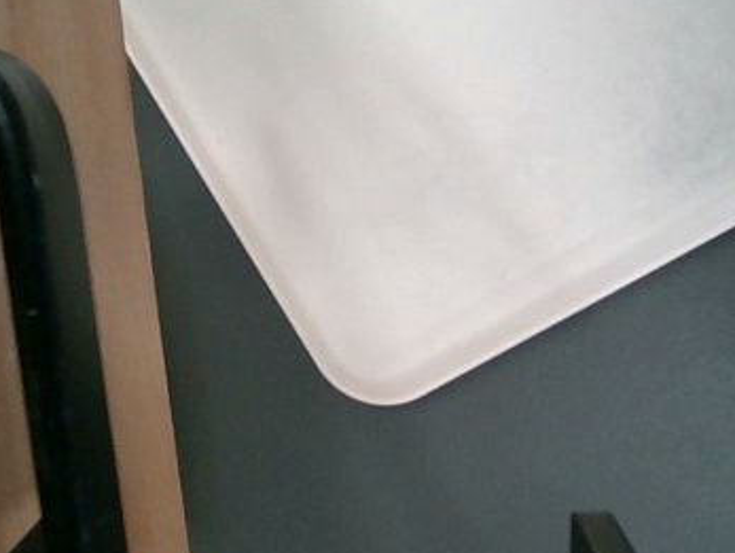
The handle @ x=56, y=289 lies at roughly 11 cm from the camera.
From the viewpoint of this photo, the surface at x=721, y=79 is 33 cm away.
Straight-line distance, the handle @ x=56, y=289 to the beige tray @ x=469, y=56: 27 cm.
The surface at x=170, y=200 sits 39 cm from the camera.
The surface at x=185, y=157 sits 38 cm from the camera.
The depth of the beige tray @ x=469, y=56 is 35 cm.
